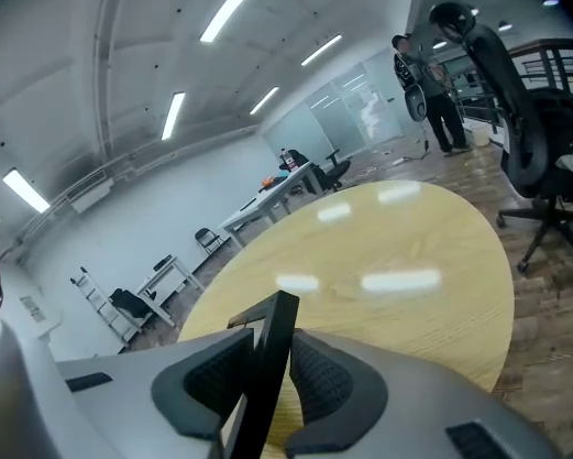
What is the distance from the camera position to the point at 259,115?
18.795 feet

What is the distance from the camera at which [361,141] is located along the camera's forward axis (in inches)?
193.25

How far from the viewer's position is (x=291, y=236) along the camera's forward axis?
1.456ft

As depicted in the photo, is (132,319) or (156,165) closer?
(132,319)

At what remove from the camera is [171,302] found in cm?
299.3

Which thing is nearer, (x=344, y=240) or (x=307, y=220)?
(x=344, y=240)

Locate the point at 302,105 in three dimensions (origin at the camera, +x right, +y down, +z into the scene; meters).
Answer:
(0.603, -4.146, 4.954)

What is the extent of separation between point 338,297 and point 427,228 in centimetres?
16.9

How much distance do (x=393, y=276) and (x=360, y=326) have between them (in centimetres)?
7.5

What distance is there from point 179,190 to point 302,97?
4.822 meters

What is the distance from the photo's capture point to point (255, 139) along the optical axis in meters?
6.239

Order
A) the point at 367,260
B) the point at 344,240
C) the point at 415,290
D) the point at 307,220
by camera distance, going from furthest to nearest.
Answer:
the point at 307,220
the point at 344,240
the point at 367,260
the point at 415,290

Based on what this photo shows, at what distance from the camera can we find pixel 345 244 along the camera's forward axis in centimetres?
28.8

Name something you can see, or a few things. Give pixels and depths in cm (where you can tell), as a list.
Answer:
- office chair (539, 112)
- table (407, 255): 19.4 cm

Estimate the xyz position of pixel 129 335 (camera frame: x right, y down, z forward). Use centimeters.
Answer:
(-341.2, 223.6, 226.9)

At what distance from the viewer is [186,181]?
413.6cm

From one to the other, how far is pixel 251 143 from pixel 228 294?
6781 mm

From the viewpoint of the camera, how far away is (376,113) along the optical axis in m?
4.198
